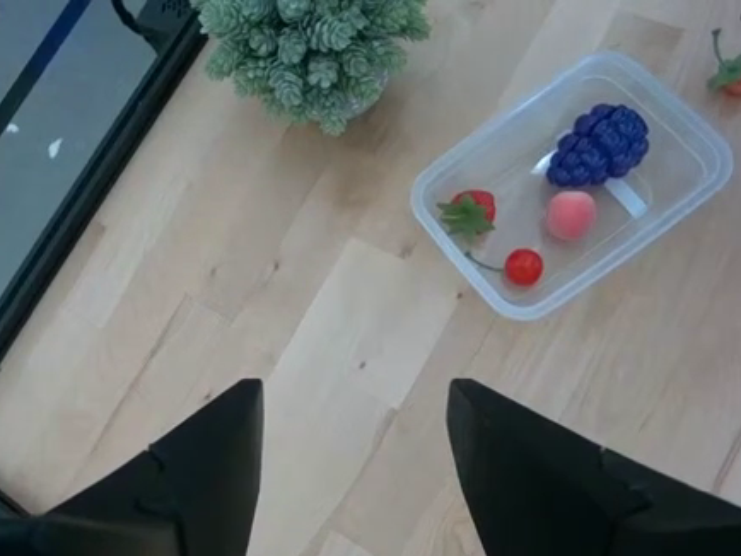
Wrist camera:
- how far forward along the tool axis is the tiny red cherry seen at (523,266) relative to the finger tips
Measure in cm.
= 26
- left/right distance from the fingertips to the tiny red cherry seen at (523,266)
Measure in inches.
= right 5
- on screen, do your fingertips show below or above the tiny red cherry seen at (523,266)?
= below
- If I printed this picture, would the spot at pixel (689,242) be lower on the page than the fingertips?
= no
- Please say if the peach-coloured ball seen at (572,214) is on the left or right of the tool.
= right
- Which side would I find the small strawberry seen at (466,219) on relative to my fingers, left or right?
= right
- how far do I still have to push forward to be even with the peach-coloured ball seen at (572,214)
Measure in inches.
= 10
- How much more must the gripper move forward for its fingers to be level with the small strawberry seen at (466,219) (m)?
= 0.28
